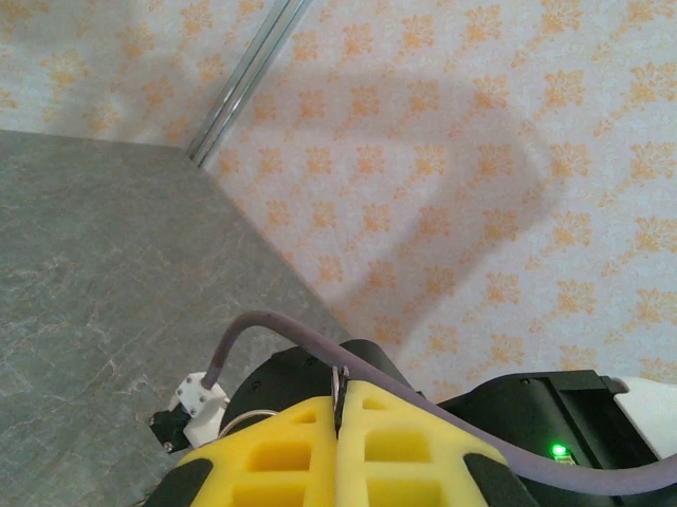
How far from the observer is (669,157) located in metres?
0.51

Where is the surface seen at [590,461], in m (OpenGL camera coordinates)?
(0.100, -0.081, -0.161)

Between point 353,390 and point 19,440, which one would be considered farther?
point 19,440

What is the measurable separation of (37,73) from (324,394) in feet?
1.82

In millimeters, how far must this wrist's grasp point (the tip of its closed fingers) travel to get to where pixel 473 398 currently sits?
130

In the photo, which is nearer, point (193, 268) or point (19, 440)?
point (19, 440)

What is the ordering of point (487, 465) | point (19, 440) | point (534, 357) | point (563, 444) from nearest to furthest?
point (487, 465) → point (563, 444) → point (19, 440) → point (534, 357)

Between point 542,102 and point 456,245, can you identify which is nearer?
point 542,102

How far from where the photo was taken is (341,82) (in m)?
0.67

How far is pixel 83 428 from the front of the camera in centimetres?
32.6

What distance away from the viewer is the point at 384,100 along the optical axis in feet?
2.12

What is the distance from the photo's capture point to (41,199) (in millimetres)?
467

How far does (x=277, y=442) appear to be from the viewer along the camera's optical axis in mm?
71

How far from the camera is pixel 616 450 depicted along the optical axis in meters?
0.17

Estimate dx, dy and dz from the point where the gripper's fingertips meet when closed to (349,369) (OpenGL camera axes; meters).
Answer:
(0.004, -0.002, -0.039)

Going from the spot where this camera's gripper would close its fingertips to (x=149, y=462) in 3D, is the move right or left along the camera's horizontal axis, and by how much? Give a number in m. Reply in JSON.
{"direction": "left", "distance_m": 0.153}

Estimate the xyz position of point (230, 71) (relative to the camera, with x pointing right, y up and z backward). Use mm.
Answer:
(-178, 316, -712)

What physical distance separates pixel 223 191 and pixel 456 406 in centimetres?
68.3

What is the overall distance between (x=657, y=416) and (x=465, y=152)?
1.593ft

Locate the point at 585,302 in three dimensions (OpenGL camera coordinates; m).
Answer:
(0.349, -0.067, -0.571)

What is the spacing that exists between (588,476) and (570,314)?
514mm

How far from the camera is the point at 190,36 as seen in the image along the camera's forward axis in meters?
0.60

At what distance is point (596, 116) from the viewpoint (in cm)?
53.4

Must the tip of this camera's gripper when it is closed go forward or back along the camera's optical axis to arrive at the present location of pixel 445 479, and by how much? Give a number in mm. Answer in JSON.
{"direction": "back", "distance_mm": 36}

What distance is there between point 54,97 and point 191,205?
22.2cm

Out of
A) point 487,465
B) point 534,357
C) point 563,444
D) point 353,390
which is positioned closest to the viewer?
point 487,465

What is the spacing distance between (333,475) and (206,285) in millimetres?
508
